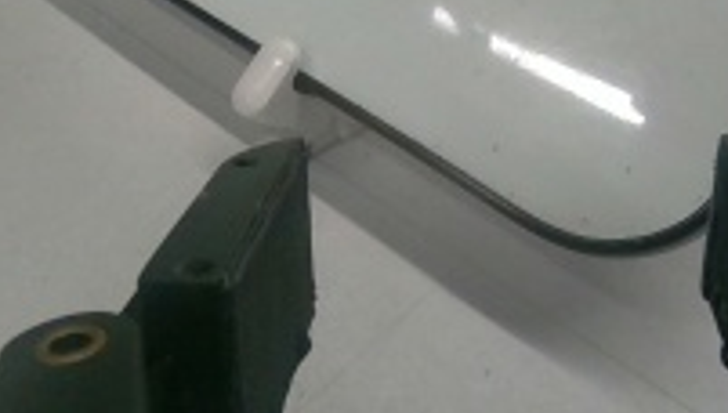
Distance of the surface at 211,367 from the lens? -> I'd say 7.5cm.
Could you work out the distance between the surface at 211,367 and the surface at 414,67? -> Roughly 12.7cm in a straight line.
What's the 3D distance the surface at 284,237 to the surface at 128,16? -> I get 21.9cm.
